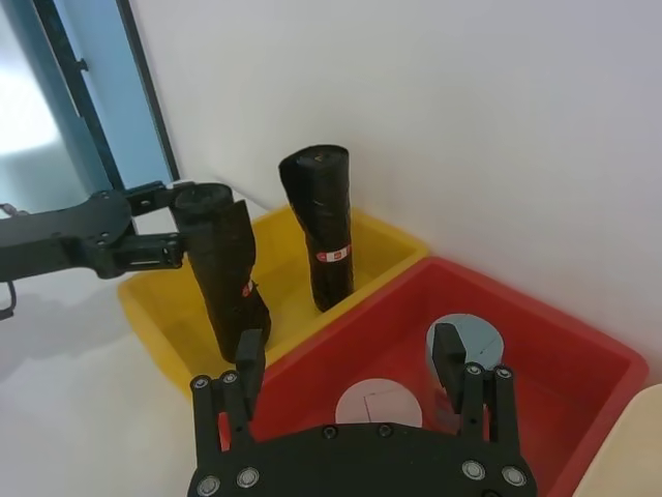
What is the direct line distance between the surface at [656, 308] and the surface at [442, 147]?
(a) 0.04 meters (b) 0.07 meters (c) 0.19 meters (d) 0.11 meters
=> c
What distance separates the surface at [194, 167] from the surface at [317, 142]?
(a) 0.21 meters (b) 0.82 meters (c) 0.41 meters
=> c
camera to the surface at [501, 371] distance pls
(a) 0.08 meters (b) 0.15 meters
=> b
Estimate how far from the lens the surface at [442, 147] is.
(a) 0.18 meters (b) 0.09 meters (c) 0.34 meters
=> c
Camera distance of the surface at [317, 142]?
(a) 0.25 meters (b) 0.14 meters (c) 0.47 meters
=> c
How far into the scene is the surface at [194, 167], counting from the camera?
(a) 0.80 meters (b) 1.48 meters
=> a
